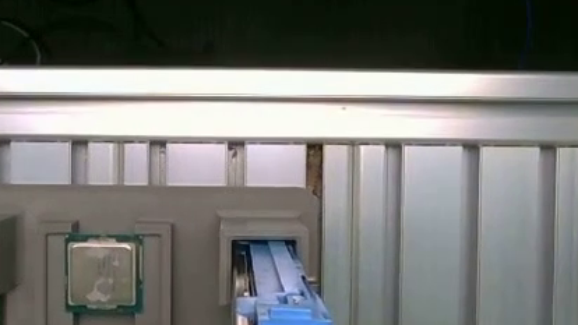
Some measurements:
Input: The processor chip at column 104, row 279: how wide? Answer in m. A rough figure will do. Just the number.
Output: 0.04
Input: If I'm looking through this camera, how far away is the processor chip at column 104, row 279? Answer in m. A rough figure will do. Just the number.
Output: 0.26
